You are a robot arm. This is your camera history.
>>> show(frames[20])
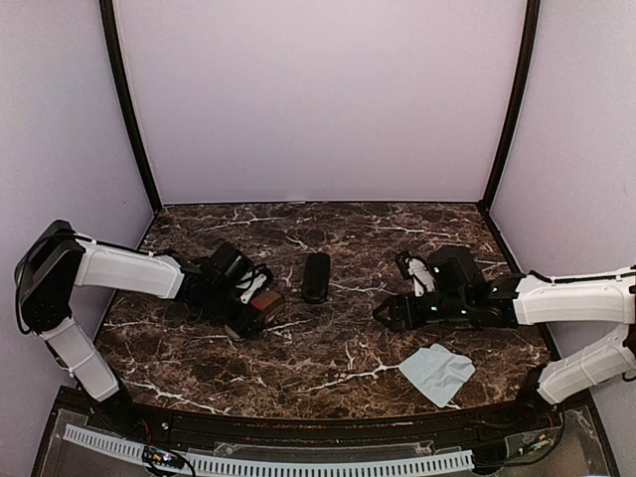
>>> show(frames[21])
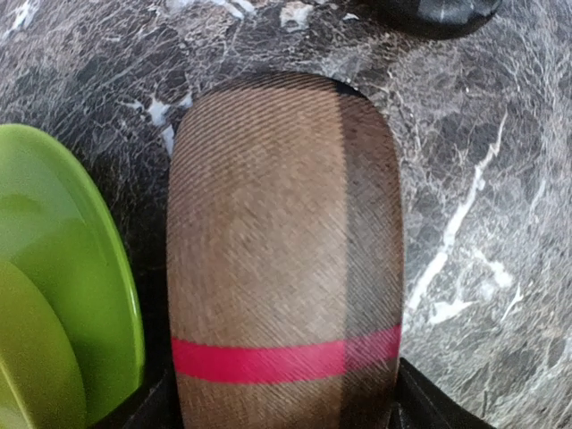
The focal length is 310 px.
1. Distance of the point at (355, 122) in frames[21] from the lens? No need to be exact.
7 cm
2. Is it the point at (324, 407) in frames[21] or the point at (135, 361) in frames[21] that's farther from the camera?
The point at (135, 361) in frames[21]
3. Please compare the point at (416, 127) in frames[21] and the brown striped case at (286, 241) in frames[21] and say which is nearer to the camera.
The brown striped case at (286, 241) in frames[21]
